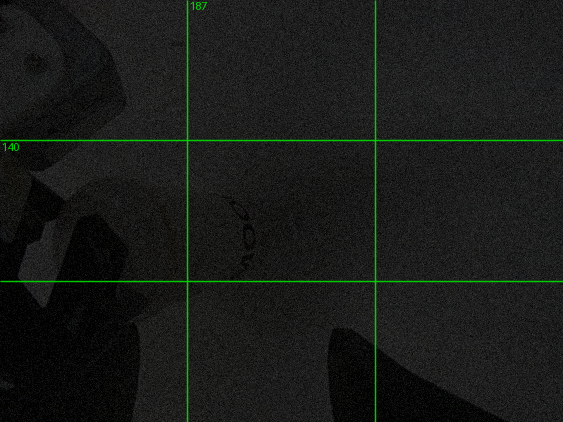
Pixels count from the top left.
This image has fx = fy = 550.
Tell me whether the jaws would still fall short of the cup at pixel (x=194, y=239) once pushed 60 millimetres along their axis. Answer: Yes.
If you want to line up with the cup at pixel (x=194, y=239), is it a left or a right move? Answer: Left.
